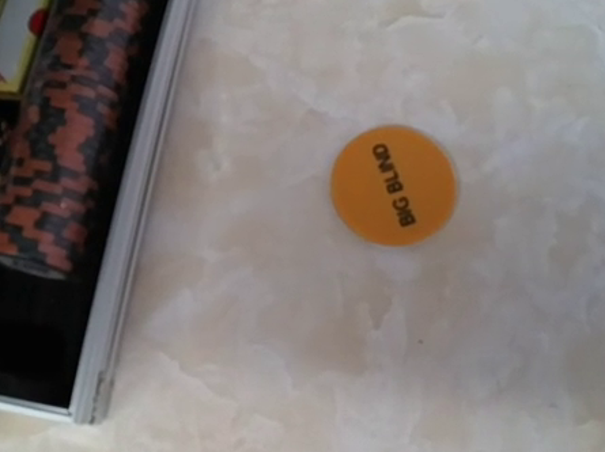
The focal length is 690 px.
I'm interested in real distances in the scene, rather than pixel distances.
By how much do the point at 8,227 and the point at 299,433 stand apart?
4.97 inches

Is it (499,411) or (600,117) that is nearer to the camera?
(499,411)

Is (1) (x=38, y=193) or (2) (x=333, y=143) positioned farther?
(2) (x=333, y=143)

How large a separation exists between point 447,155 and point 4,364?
0.610ft

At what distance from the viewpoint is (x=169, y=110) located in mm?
274

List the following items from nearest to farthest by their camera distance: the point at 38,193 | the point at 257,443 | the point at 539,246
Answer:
the point at 38,193, the point at 257,443, the point at 539,246

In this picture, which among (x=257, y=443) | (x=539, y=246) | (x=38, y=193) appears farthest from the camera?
(x=539, y=246)

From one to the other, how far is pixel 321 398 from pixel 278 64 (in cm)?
13.8

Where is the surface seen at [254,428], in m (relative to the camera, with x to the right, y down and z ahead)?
(-0.017, 0.074, 0.246)

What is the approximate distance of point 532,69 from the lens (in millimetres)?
290

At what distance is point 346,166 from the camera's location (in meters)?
0.28

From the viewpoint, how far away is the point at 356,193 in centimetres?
27.1

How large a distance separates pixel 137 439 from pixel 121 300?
52 mm

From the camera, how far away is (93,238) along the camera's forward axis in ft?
0.77

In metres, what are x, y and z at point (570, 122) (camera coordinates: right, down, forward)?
(0.113, -0.044, 0.284)

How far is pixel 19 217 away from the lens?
22.1 centimetres

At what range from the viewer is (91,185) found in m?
0.23

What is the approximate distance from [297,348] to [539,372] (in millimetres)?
93

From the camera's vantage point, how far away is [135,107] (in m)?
0.25

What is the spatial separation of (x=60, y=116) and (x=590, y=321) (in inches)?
8.37

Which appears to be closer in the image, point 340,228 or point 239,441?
point 239,441

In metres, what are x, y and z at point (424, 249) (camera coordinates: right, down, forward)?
(0.047, 0.009, 0.267)

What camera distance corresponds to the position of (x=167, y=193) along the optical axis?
0.27 meters
